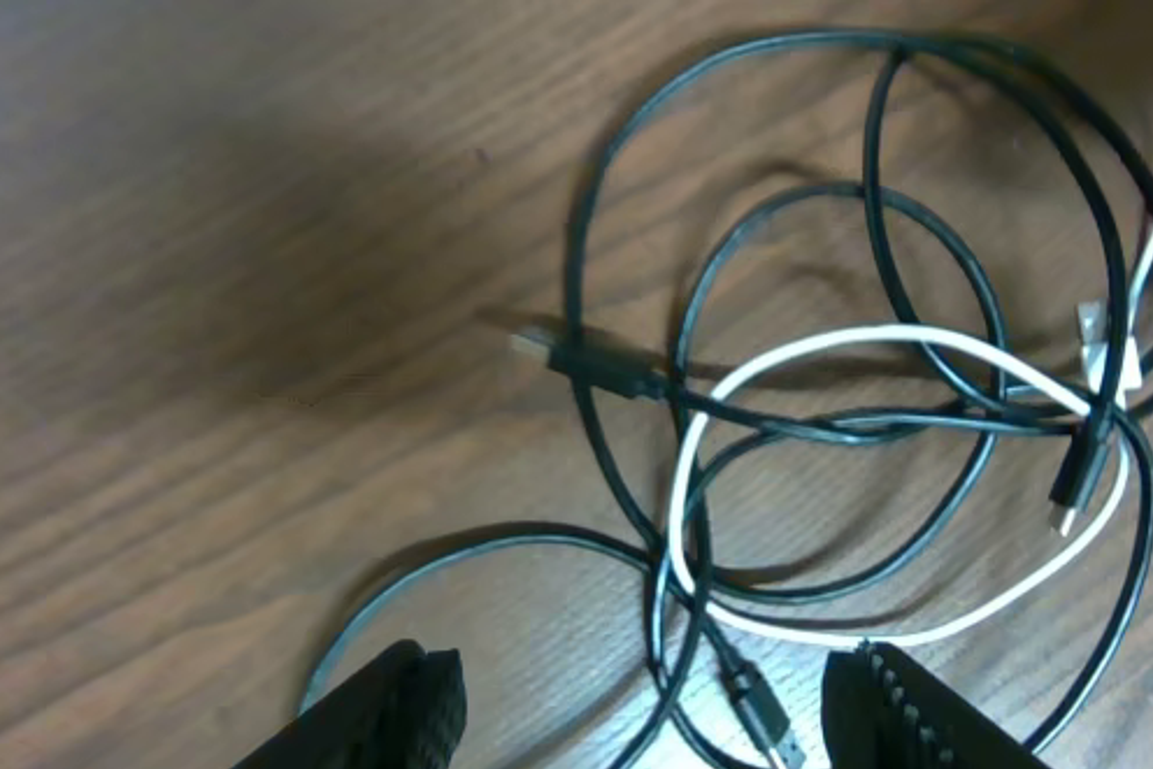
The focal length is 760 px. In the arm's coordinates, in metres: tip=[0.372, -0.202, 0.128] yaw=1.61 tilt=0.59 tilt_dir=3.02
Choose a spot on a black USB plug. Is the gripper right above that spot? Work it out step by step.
Black USB plug: at (752, 698)
Going straight down, the gripper lands at: (596, 583)
Gap right in the picture ≈ 0.047 m
Gap up in the picture ≈ -0.034 m
Picture right, in the arm's axes = (cos(yaw), sin(yaw)) = (cos(1.61), sin(1.61)) = (-0.039, 0.999)
Picture up, in the arm's axes = (-sin(yaw), cos(yaw)) = (-0.999, -0.039)
Move = gap right × picture right + gap up × picture up = 0.047 × (-0.039, 0.999) + (-0.034) × (-0.999, -0.039) = (0.032, 0.048) m
Target = tip + move = (0.372, -0.202) + (0.032, 0.048) = (0.404, -0.154) m
Distance to move = √(0.032² + 0.048²) = 0.058 m
Lined up (within 0.02 m)? 0.058 ≥ 0.02, so no
